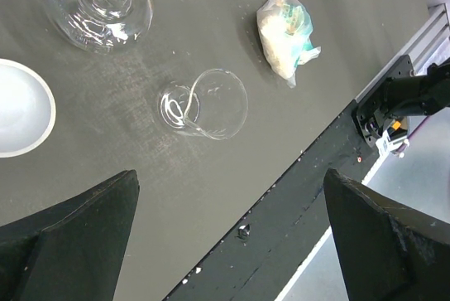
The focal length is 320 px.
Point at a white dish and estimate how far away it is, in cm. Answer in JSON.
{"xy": [7, 107], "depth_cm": 21.9}
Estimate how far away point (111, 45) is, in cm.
22.9
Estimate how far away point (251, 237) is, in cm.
37.3
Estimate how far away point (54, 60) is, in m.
0.251
